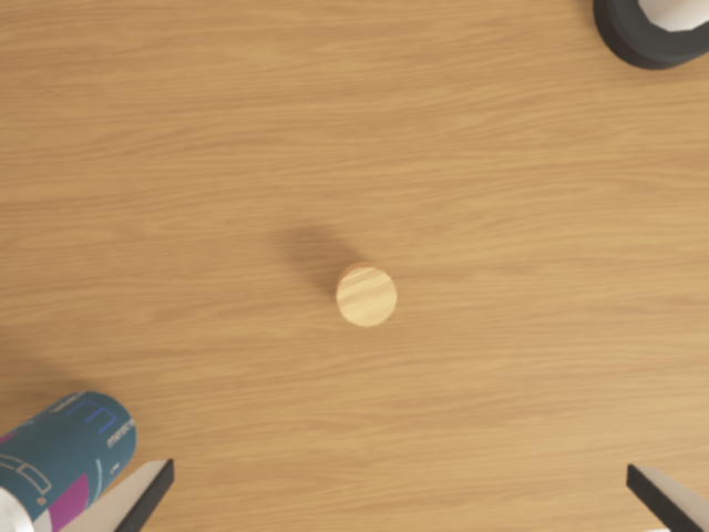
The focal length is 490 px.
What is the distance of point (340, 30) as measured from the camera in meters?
0.324

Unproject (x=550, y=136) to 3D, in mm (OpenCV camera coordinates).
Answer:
(133, -88, 333)

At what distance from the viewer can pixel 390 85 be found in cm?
32.8

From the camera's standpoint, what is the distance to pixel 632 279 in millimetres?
344

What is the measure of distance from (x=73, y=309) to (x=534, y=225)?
32.5 centimetres

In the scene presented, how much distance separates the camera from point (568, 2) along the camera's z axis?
0.325 m

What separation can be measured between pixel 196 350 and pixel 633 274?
0.312 m

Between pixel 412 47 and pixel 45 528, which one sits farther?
pixel 412 47

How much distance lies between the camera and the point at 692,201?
34.0 centimetres

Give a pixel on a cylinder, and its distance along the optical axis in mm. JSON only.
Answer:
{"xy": [366, 294], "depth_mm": 304}

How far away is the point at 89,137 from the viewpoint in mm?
327

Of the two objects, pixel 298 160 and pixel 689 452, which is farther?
pixel 689 452

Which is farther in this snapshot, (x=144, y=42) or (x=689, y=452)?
(x=689, y=452)

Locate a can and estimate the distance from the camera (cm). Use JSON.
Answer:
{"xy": [63, 461], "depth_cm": 26.5}

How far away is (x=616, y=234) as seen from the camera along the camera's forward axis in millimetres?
341

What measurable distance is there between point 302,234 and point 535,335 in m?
0.179

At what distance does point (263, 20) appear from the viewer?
322mm

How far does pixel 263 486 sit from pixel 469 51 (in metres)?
0.335

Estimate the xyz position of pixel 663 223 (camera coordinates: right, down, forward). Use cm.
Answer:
(21.5, -3.0, 34.1)
